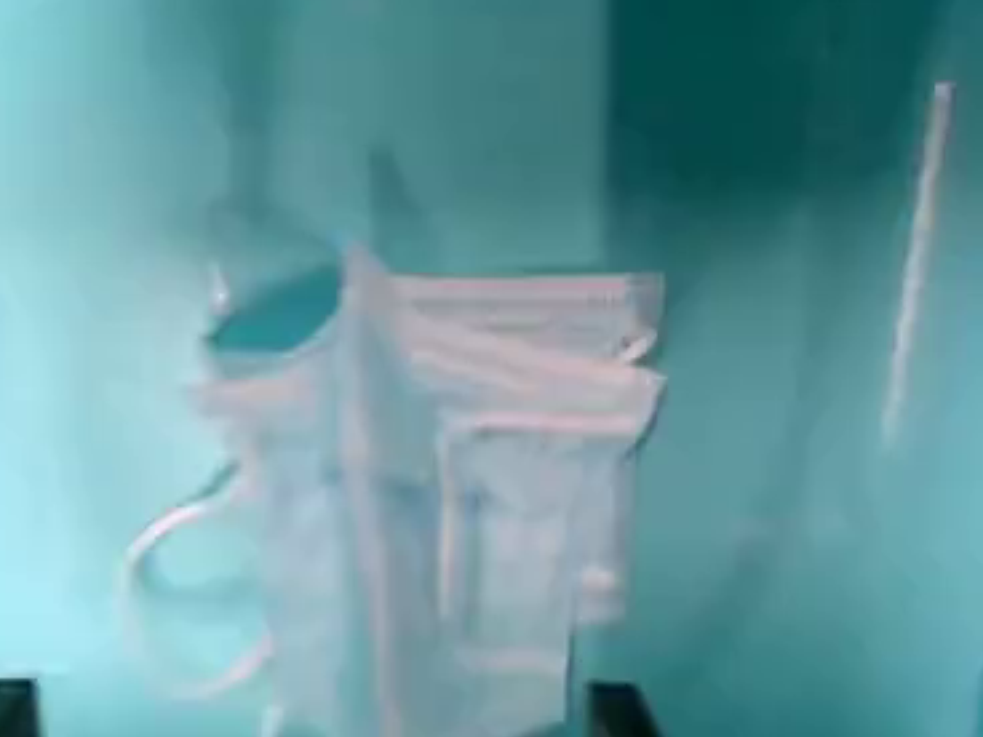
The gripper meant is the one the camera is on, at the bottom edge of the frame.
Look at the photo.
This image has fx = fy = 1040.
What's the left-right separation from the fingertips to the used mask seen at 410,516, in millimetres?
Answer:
15 mm to the right.
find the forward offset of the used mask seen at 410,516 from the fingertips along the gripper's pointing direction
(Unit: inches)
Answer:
Approximately 3.1 in.
